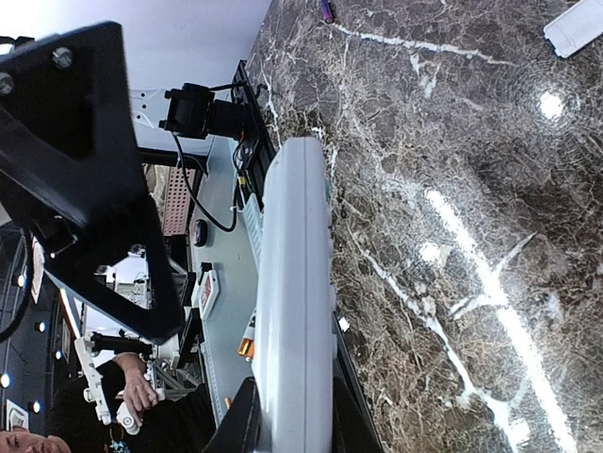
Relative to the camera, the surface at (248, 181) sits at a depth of 0.517 m.
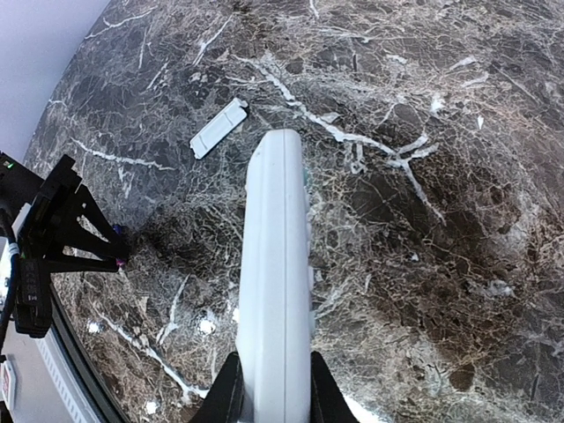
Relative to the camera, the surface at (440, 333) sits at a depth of 0.144 m.
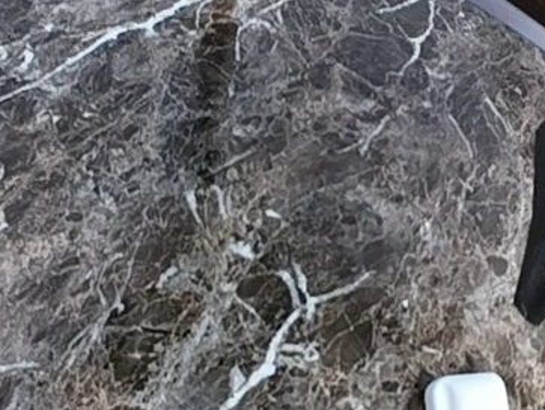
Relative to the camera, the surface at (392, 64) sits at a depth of 0.410 m.
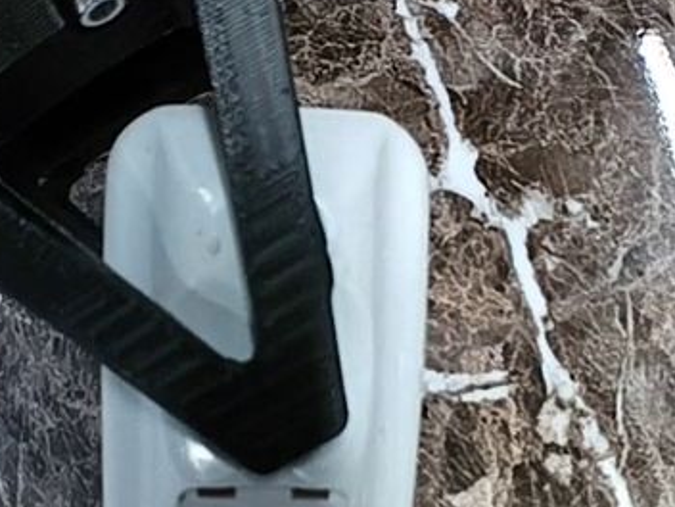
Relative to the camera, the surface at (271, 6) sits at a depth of 0.074 m.
